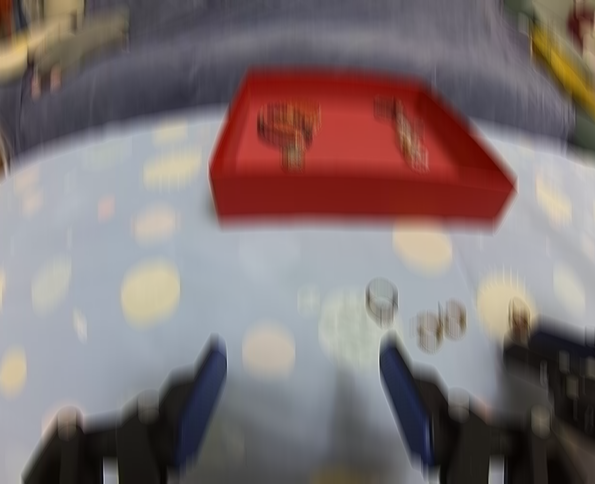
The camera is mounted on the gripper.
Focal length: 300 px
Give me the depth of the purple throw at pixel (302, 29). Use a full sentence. The photo places the purple throw at pixel (302, 29) at a depth of 827 mm.
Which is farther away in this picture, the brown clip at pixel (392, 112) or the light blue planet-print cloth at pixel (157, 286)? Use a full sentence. Of the two, the brown clip at pixel (392, 112) and the light blue planet-print cloth at pixel (157, 286), the farther is the brown clip.
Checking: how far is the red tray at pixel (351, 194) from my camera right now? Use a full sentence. In camera coordinates, the red tray at pixel (351, 194) has a depth of 208 mm.
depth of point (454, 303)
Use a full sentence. Point (454, 303) appears at a camera distance of 180 mm.
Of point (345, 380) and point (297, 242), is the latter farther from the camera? Yes.
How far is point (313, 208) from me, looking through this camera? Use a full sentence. In camera coordinates, point (313, 208) has a depth of 217 mm.
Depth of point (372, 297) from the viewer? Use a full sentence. Point (372, 297) has a depth from the camera of 183 mm.
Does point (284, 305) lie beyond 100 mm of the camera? Yes.
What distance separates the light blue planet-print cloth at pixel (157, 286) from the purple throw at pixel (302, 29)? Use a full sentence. From the light blue planet-print cloth at pixel (157, 286) to the purple throw at pixel (302, 29) it is 989 mm.
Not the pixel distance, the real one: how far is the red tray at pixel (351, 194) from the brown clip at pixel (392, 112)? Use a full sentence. The Euclidean distance from the red tray at pixel (351, 194) to the brown clip at pixel (392, 112) measures 221 mm.
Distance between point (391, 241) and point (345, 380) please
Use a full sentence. The real-world distance between point (391, 241) and point (345, 380) is approximately 112 mm.
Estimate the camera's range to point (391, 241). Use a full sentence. Measured from the camera, point (391, 241) is 217 mm away.
